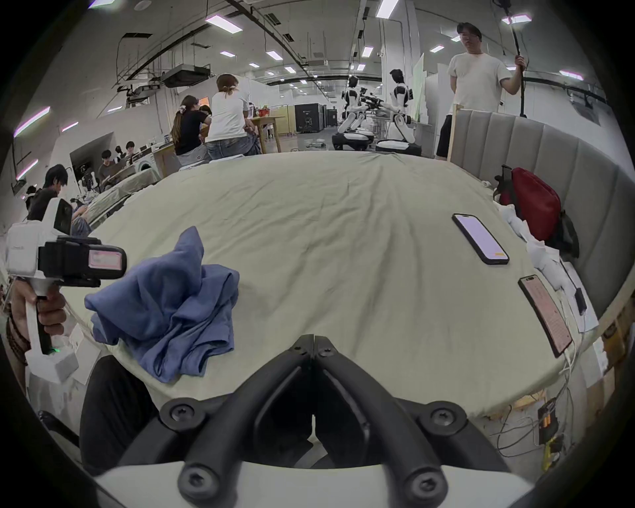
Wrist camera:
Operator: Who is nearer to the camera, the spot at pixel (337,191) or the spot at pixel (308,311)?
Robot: the spot at pixel (308,311)
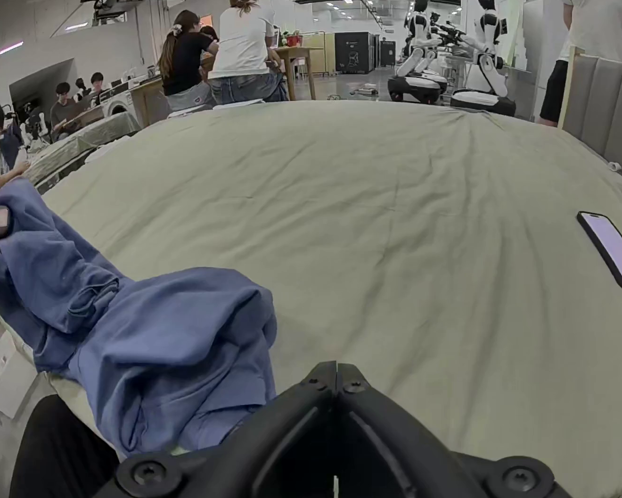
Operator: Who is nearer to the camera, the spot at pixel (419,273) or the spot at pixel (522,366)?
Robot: the spot at pixel (522,366)
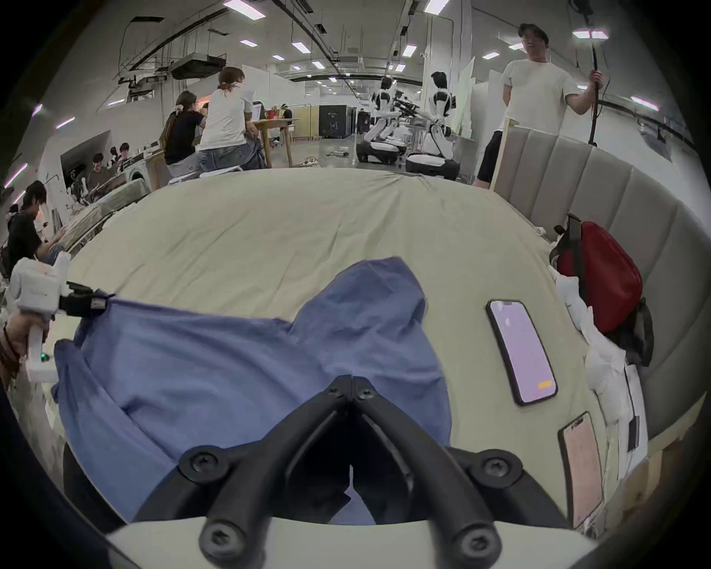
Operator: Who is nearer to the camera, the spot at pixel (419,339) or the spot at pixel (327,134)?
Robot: the spot at pixel (419,339)
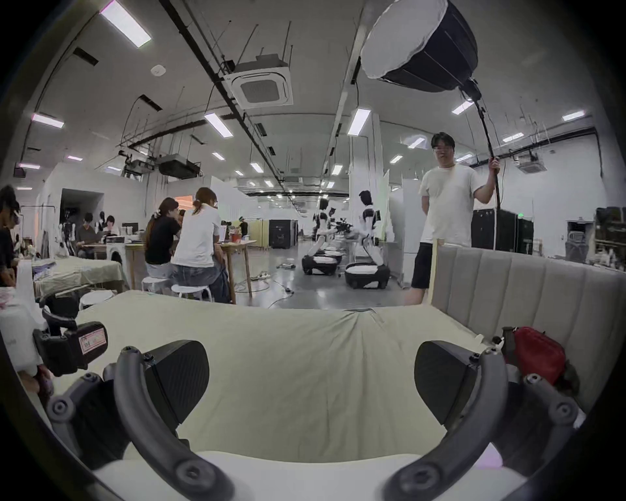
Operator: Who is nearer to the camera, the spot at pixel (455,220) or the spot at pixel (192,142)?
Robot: the spot at pixel (455,220)
